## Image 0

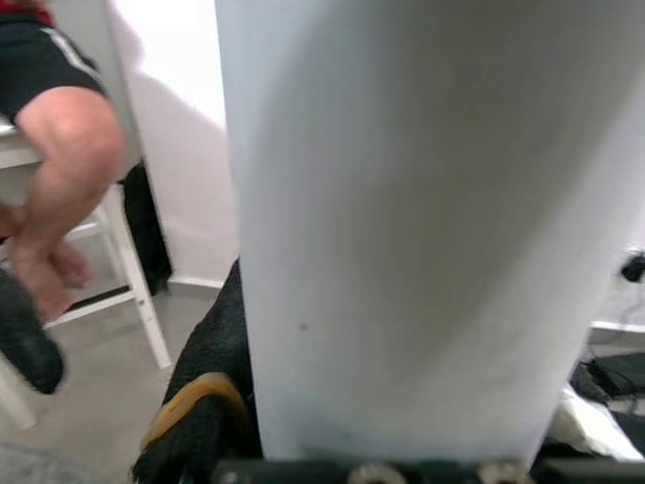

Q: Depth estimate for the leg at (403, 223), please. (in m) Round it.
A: about 0.05 meters
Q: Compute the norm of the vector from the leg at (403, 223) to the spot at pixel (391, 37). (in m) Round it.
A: about 0.02 meters
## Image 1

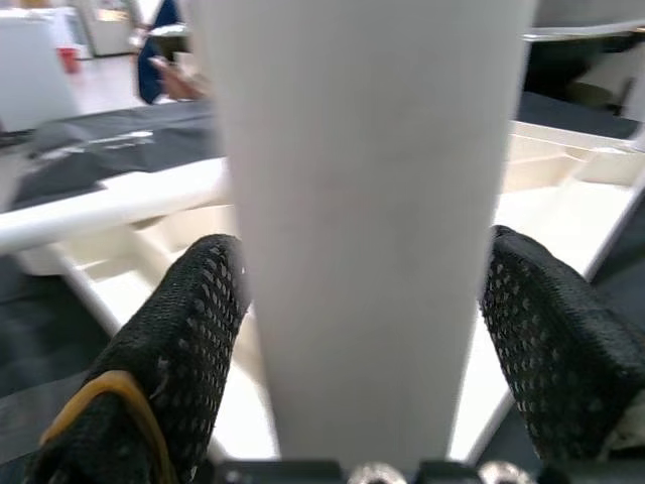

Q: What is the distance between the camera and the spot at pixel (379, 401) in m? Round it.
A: about 0.07 meters
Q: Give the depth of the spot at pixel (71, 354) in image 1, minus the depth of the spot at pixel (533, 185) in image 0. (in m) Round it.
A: 0.20 meters
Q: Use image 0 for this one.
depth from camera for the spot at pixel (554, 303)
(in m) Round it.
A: about 0.06 meters
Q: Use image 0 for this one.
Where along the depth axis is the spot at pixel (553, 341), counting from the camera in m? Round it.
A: about 0.06 meters
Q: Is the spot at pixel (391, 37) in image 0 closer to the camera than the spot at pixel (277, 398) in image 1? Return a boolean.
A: true
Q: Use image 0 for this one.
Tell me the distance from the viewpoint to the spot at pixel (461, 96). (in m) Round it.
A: about 0.05 meters
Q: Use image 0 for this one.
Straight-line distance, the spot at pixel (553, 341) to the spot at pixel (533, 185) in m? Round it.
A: about 0.03 meters
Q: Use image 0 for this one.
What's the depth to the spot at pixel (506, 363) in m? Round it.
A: about 0.06 meters
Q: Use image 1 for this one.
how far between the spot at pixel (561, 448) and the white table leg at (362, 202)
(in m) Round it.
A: about 0.05 meters
